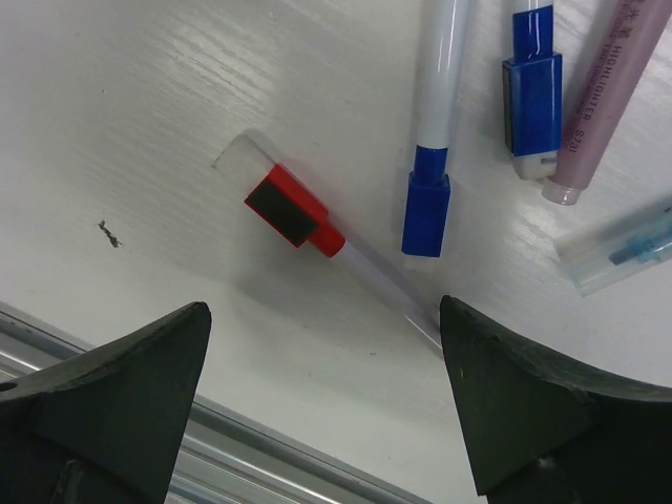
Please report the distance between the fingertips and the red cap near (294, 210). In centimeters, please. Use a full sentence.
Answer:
The Euclidean distance from the gripper fingertips to the red cap near (294, 210) is 3.9 cm.
